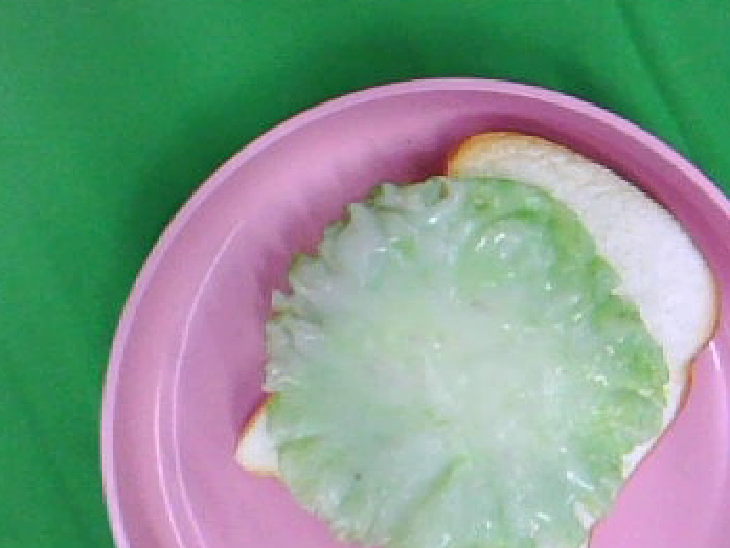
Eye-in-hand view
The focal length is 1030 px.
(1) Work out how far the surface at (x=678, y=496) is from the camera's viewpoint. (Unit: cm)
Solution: 33 centimeters
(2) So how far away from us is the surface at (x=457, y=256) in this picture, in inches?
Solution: 12 inches
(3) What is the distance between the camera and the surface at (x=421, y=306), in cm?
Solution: 30 centimeters
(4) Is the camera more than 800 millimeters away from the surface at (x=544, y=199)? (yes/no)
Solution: No
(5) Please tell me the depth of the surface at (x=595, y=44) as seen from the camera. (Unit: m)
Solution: 0.33 meters
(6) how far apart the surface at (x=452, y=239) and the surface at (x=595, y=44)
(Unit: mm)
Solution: 87 millimeters
